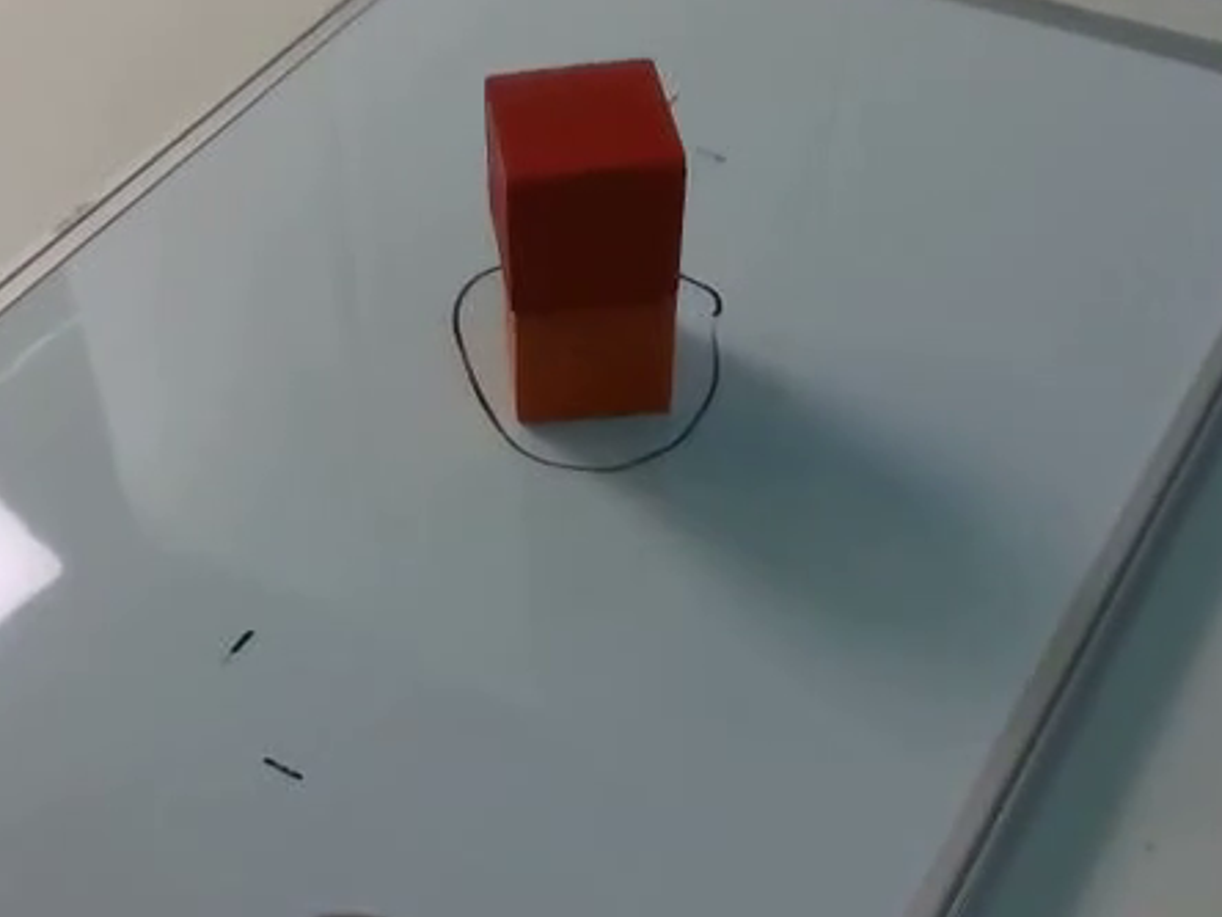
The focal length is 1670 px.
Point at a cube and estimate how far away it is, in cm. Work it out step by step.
Position in the image: (587, 169)
Edges: (578, 68), (598, 306)
Size in pixels = √((598 − 578)² + (306 − 68)²) = 239 px
Actual size ≈ 6.8 cm
Distance = focal length × actual size ÷ size in pixels = 1670 × 6.8 ÷ 239 = 47.5 cm
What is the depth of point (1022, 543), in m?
0.492
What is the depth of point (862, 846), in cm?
43.1
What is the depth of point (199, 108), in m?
0.672
